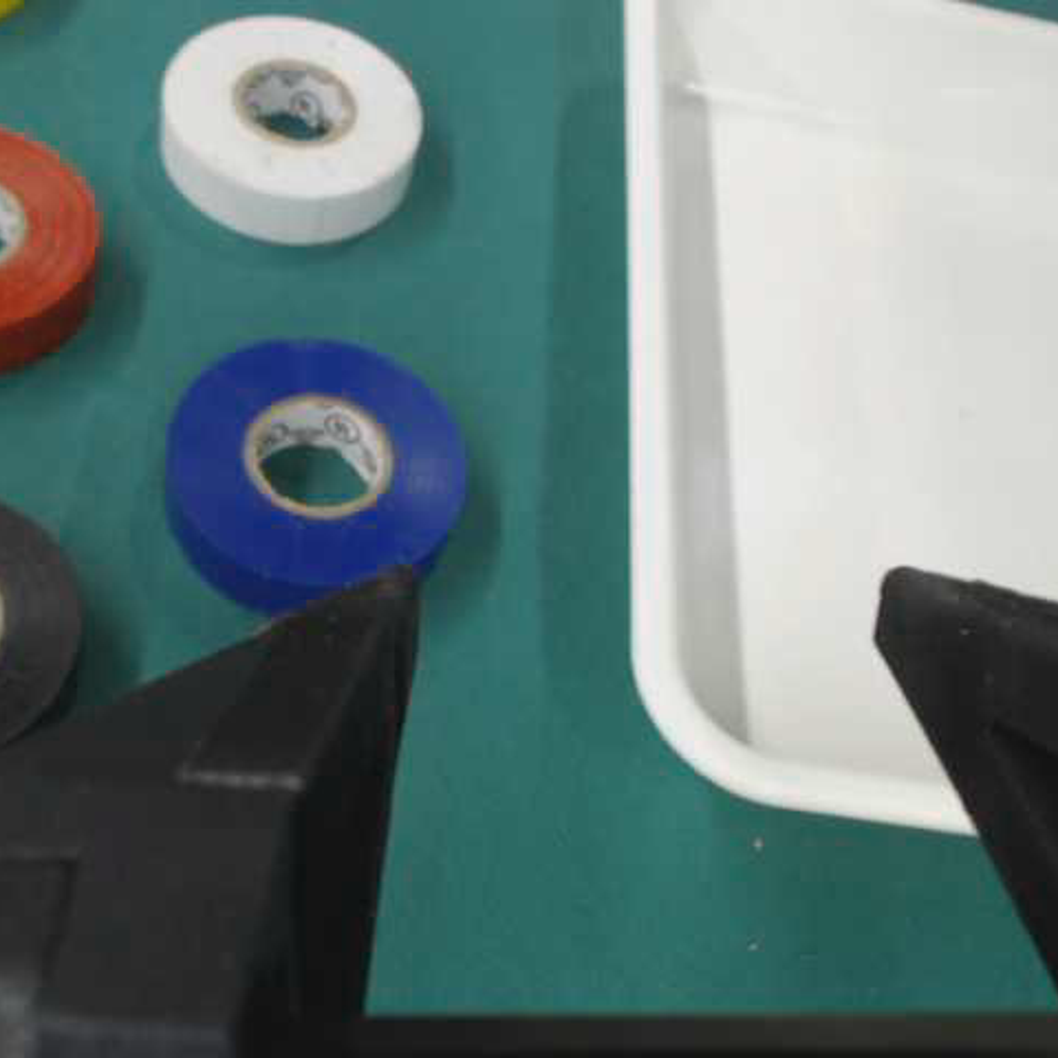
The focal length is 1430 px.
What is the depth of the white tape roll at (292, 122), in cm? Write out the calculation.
Actual size ≈ 7.4 cm
Edge pixels: (164, 131), (419, 131)
Size in the image = 419 - 164 = 255 px
Depth = focal length · actual size / size in the image = 1430 · 7.4 / 255 = 41.5 cm
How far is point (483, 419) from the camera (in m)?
0.395
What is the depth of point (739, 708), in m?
0.359
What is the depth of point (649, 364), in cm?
35.8
